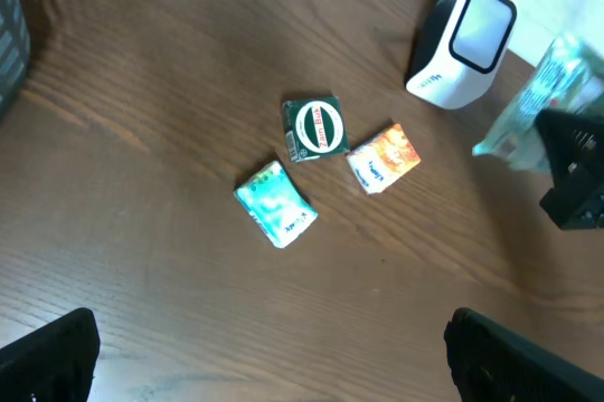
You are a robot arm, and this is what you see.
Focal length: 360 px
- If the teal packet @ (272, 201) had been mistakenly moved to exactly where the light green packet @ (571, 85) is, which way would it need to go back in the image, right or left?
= left
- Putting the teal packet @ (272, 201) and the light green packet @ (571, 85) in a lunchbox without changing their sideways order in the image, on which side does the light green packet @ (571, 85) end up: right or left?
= right
